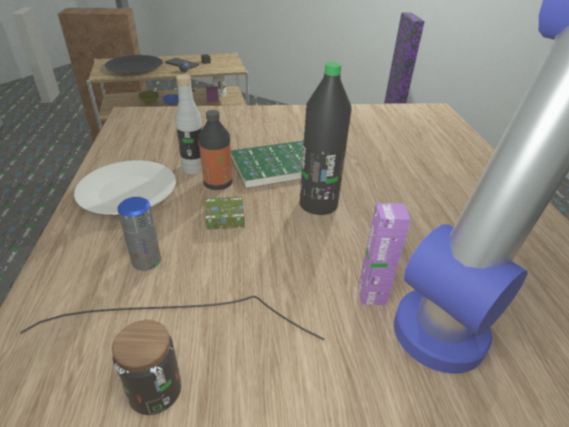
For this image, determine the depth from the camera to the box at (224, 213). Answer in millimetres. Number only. 838
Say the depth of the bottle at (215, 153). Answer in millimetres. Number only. 893
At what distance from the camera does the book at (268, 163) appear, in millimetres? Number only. 1014
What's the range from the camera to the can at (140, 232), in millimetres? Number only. 683
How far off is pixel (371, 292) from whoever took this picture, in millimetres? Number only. 677
